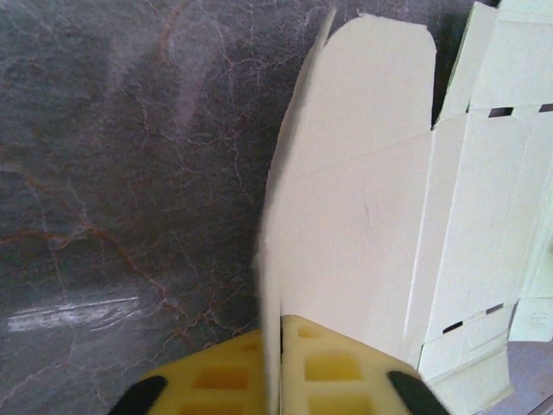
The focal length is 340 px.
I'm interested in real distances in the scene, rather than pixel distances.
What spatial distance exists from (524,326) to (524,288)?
0.04m

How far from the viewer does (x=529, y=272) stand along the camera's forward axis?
0.26m

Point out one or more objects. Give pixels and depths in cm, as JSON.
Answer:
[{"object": "paper box", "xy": [363, 225], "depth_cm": 14.4}]

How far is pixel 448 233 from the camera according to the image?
188 mm

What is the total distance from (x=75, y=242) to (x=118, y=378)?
0.168 ft

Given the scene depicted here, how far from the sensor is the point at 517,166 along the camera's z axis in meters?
0.21

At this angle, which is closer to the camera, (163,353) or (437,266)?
(163,353)

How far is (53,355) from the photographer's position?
0.323 feet

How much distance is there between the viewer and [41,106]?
3.11 inches

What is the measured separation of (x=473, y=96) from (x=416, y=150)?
0.05 m

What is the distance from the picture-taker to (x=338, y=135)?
123 mm

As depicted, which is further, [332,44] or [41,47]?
[332,44]

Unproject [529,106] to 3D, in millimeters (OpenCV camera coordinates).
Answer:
(148, -58, 194)

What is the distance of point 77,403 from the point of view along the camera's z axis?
0.11m

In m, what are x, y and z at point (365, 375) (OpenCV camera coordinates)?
(0.017, 0.030, 0.061)

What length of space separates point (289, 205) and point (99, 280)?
6.4cm

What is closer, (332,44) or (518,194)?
(332,44)

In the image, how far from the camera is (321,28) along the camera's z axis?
0.367ft
